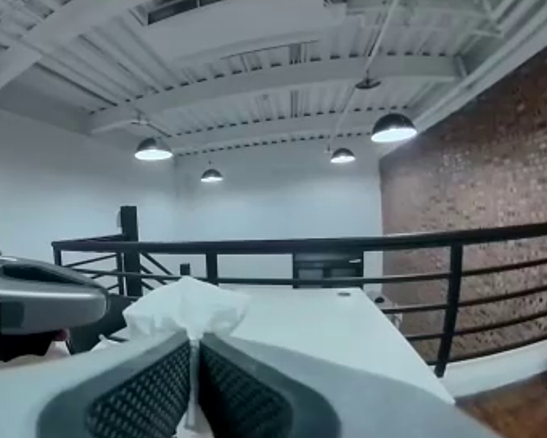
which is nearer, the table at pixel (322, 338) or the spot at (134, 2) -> the table at pixel (322, 338)
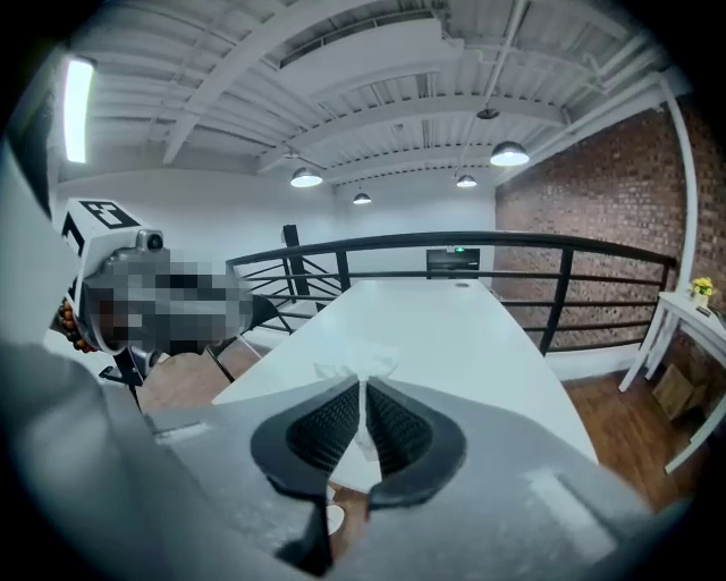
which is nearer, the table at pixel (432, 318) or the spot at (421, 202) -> the table at pixel (432, 318)
